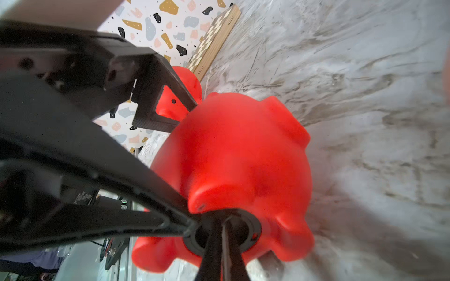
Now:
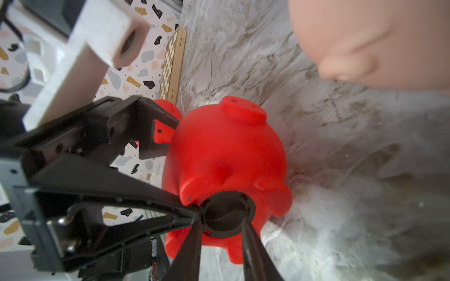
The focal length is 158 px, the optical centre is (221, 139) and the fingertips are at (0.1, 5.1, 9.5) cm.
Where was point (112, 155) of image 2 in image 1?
[101, 108]
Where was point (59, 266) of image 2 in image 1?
out of view
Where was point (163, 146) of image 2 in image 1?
[165, 120]
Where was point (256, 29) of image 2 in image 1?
[329, 38]
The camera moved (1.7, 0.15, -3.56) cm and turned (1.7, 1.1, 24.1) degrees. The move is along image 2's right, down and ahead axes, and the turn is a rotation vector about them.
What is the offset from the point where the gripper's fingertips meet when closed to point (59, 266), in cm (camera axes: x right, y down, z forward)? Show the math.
Match in image 1: out of view, so can't triangulate
Estimated depth ≈ 8.4 cm
Right of the camera ≈ -8.6 cm
Down from the camera ≈ 6.3 cm
Offset = (right, down, depth) - fingertips = (-8.6, 6.3, 8.4) - (0.1, 5.1, 9.5) = (-8.7, 1.2, -1.1) cm
Between the fingers? no
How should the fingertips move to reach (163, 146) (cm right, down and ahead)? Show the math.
Match in image 1: (165, 120)
Lens distortion: small
With the camera's turn undone = (165, 120) rotated by (-1.7, -1.1, -24.1) degrees = (160, 150)
Shift in y = 150 - 146 = 4 px, too small to triangulate
Estimated depth ≈ 18.7 cm
Right of the camera = (x - centre x) × depth / focal length = (163 - 221) × 18.7 / 158 = -6.9 cm
Down from the camera = (y - centre y) × depth / focal length = (146 - 139) × 18.7 / 158 = 0.8 cm
Offset = (right, down, depth) - fingertips = (-6.9, 0.8, 18.7) - (0.1, 5.1, 9.5) = (-7.0, -4.3, 9.2) cm
Between the fingers? no
